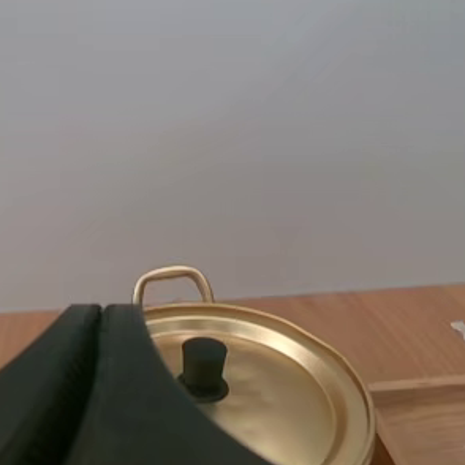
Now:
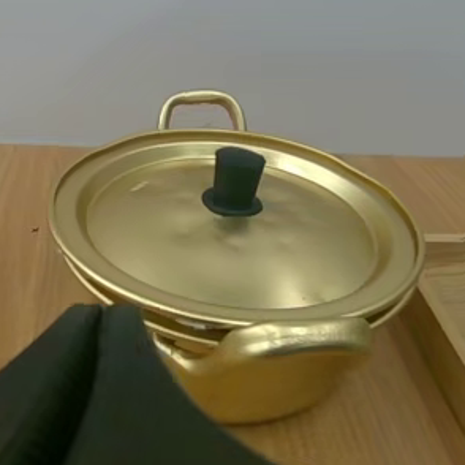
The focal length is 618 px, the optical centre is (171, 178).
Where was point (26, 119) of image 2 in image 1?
[11, 289]
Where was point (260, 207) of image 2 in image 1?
[226, 390]
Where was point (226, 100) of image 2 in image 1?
[193, 273]
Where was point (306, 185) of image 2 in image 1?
[270, 355]
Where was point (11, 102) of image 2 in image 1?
out of view
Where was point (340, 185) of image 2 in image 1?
[300, 353]
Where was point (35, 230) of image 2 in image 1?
hidden
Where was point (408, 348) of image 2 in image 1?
out of view
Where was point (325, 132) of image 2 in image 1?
[291, 276]
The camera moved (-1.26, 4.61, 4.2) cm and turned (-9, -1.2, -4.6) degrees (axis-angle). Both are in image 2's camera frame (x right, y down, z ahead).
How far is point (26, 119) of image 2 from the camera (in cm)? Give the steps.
In image 1: (11, 289)
Lens distortion: small
Corrected for the turn = (11, 289) rotated by (9, 1.2, 4.6) degrees = (23, 178)
Disparity in y = 178 - 119 = 59 px
Pixels from centre = 178 - 178 = 0 px
Depth = (focal length * move down - pixels from centre * move ahead) / disparity = (618 * 4.61 - 0 * 4.2) / 59 = (2848.98 - 0) / 59 = 2848.98 / 59 = 48.3 cm
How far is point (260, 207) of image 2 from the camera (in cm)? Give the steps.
In image 1: (226, 390)
Lens distortion: small
Corrected for the turn = (226, 390) rotated by (9, 1.2, 4.6) degrees = (224, 291)
Disparity in y = 291 - 207 = 84 px
Pixels from centre = 291 - 178 = 113 px
Depth = (focal length * move down - pixels from centre * move ahead) / disparity = (618 * 4.61 - 113 * 4.2) / 84 = (2848.98 - 474.6) / 84 = 2374.38 / 84 = 28.3 cm
